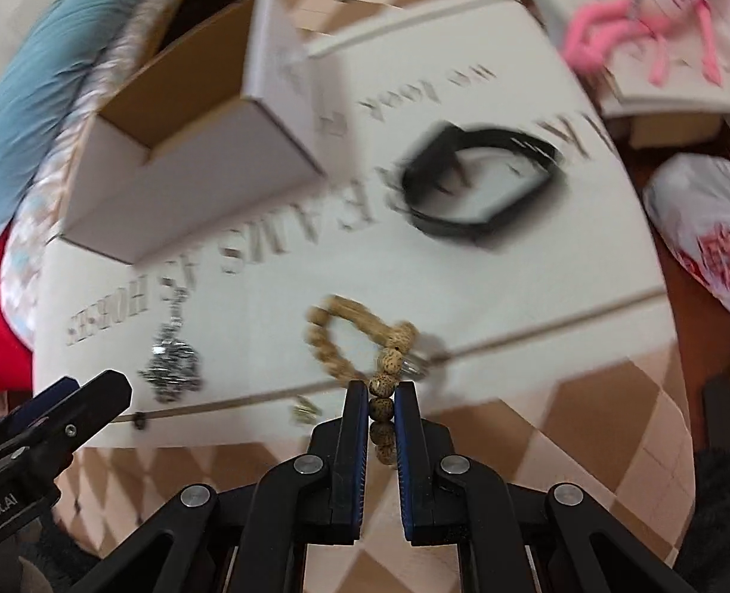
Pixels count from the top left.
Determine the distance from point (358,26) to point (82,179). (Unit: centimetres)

23.8

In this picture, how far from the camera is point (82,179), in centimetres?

20.5

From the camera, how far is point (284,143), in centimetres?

16.7

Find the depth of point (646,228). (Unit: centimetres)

13.6

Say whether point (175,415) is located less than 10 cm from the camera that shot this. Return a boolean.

False

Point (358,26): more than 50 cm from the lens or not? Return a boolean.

False

